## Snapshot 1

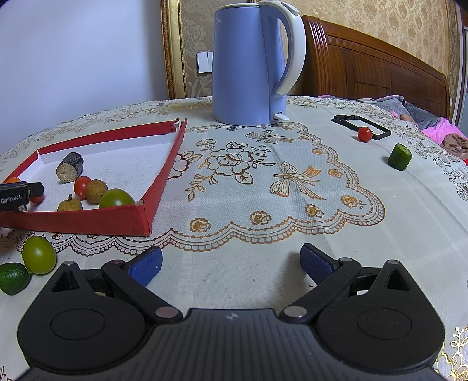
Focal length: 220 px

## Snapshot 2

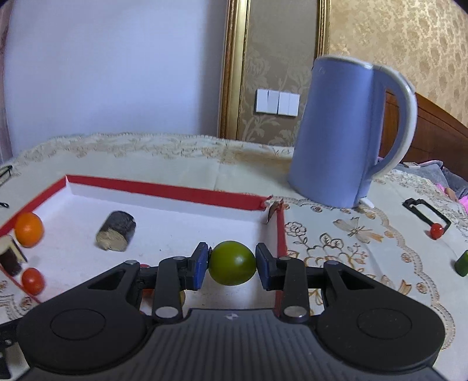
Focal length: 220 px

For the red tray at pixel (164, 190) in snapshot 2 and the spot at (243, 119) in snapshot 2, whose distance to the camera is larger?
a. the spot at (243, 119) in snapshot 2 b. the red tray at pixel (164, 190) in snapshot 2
a
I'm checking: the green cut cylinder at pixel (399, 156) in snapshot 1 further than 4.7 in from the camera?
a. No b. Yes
b
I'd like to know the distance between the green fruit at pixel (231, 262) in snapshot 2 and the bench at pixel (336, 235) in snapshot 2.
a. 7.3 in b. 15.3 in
a
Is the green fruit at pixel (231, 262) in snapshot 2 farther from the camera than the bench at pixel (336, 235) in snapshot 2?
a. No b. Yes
a
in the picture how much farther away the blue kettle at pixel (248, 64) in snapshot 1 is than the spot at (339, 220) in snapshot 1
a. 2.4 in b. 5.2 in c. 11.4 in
b
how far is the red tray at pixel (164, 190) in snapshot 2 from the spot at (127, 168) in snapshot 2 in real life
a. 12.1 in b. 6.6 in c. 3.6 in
b
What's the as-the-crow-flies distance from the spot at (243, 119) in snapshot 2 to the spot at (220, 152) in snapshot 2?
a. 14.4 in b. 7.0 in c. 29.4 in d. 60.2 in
a
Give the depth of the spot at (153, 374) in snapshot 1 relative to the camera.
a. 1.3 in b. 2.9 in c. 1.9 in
a
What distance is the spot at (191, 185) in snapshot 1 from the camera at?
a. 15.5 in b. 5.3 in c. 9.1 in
c
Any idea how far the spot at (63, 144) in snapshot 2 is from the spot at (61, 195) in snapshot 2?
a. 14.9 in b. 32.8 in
a
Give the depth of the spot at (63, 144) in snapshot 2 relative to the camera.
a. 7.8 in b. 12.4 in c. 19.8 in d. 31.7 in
c
